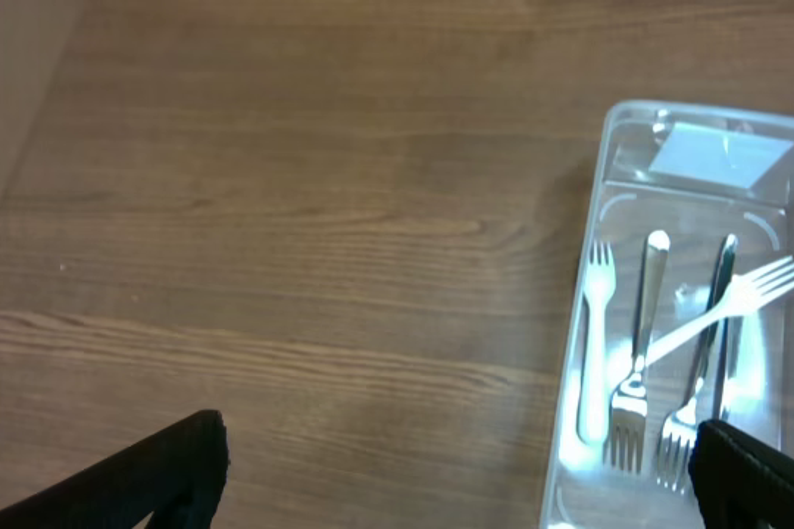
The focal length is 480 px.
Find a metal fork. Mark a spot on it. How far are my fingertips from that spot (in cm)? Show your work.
Where the fingertips would meet: pixel (457, 435), depth ≈ 9.5 cm
Metal fork: pixel (628, 398), depth ≈ 36.4 cm
Ahead = object depth − fingertip depth = 36.4 − 9.5 = 26.9 cm
Right of the fingertips ≈ 12.8 cm
Down from the fingertips ≈ 6.8 cm
Total distance = √(ahead² + right² + down²) = √(26.9² + 12.8² + 6.8²) = 30.6 cm
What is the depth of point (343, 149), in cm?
45.0
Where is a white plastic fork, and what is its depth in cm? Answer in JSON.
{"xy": [756, 287], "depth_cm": 38.2}
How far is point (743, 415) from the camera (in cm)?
35.6
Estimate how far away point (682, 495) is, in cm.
34.3
